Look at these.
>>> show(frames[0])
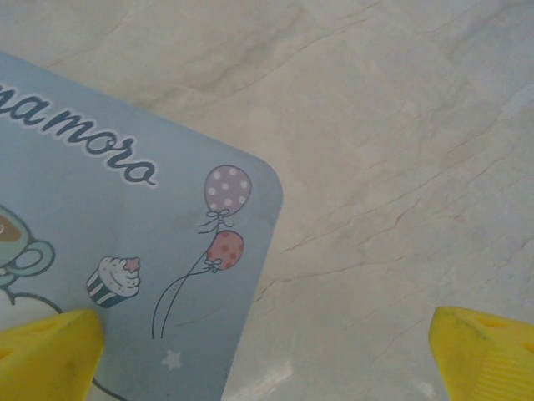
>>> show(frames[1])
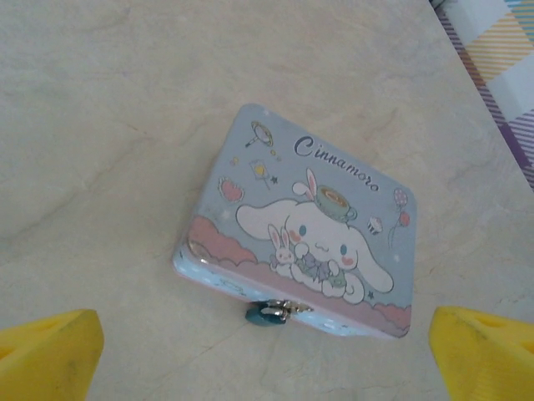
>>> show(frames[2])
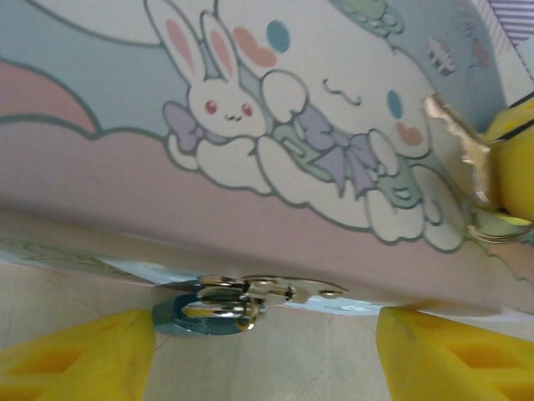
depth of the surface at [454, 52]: 11.0 cm
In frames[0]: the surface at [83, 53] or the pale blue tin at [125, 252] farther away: the surface at [83, 53]
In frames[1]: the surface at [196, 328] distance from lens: 24.7 cm
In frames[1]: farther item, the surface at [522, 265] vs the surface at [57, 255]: the surface at [522, 265]
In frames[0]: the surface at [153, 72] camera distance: 18.0 cm
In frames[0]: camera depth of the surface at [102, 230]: 10.1 cm
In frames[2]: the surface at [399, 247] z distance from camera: 6.5 cm
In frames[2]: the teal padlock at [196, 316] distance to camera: 8.1 cm
